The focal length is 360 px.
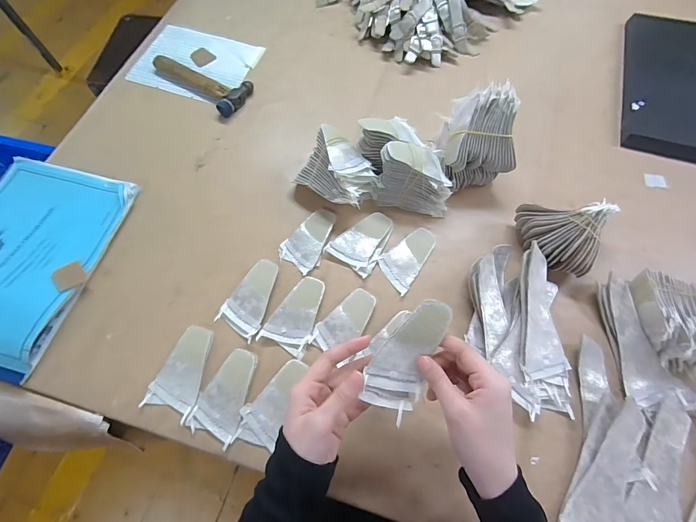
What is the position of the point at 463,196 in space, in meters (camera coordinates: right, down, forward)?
(0.175, -0.097, 0.542)

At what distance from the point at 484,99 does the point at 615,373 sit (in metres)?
0.38

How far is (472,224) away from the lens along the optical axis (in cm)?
52.1

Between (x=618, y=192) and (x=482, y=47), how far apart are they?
0.35 m

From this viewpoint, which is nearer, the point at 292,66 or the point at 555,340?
the point at 555,340

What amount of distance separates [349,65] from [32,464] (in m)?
1.26

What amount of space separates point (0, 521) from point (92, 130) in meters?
1.04

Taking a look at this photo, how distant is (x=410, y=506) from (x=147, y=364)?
351 mm

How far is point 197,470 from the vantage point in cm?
101.2

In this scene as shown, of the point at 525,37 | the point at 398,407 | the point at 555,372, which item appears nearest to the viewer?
the point at 398,407

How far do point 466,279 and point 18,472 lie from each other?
48.51 inches

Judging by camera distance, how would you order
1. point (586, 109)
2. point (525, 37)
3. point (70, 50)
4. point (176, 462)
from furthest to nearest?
point (70, 50)
point (176, 462)
point (525, 37)
point (586, 109)

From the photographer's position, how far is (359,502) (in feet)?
1.27

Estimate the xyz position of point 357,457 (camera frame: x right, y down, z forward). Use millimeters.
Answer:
(11, 223, 405)

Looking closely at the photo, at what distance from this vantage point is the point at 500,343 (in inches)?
16.98

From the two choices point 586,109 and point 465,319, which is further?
point 586,109

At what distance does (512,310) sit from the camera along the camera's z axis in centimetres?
45.0

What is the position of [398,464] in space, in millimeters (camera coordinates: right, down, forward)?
(56, 228, 400)

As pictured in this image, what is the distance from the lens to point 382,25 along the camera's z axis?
2.093 ft

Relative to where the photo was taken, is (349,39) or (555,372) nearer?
(555,372)

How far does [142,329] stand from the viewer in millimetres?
463

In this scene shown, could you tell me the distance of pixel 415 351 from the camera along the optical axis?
33.7 centimetres

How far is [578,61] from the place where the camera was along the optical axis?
0.64 metres
